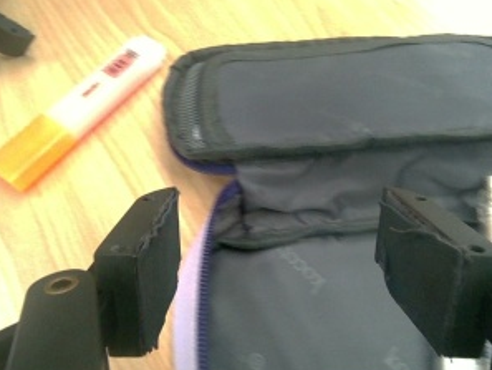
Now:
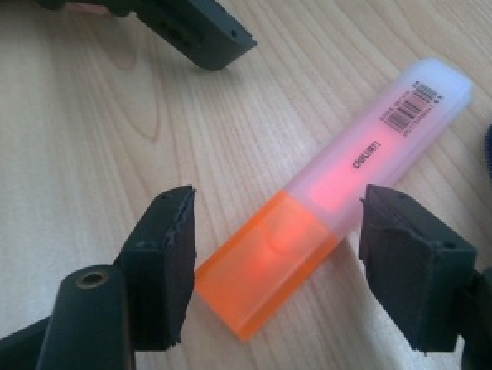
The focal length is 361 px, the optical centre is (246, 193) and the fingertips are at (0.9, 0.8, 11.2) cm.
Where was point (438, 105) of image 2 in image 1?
[137, 60]
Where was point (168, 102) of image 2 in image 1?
out of view
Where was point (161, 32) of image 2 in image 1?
out of view
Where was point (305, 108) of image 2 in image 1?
[75, 74]
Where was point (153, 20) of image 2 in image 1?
out of view
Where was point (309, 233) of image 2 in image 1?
[53, 131]
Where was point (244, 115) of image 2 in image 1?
[35, 81]
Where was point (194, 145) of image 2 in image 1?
[2, 101]
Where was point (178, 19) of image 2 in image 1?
out of view
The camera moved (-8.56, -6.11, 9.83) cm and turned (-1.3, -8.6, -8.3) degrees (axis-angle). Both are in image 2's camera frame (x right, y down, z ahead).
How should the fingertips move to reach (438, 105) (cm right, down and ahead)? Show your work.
In image 1: (137, 60)
Lens distortion: small
Corrected for the turn = (137, 60) rotated by (1.3, 8.6, 8.3) degrees = (213, 44)
Disparity in x = 213 - 438 = -225 px
Pixels from centre = 213 - 246 = -33 px
Depth = (focal length * move right - pixels from centre * move ahead) / disparity = (361 * (-8.56) - (-33) * 9.83) / (-225) = (-3090.16 - (-324.39)) / (-225) = -2765.77 / (-225) = 12.3 cm
Right of the camera = (x - centre x) * depth / focal length = (438 - 246) * 12.3 / 361 = 6.5 cm
Down from the camera = (y - centre y) * depth / focal length = (105 - 193) * 12.3 / 361 = -3.0 cm
From the fingertips = (right, down, depth) - fingertips = (6.5, -3.0, 12.3) - (0.9, 0.8, 11.2) = (5.6, -3.8, 1.1) cm
Between the fingers? no
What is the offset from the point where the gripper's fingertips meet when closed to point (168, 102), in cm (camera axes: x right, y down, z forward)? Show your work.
In image 1: out of view, so can't triangulate
Depth by eye ~ 14.7 cm
Right of the camera = (x - centre x) * depth / focal length = (168 - 246) * 14.7 / 361 = -3.2 cm
Down from the camera = (y - centre y) * depth / focal length = (102 - 193) * 14.7 / 361 = -3.7 cm
From the fingertips = (right, down, depth) - fingertips = (-3.2, -3.7, 14.7) - (0.9, 0.8, 11.2) = (-4.1, -4.5, 3.5) cm
Between the fingers? no
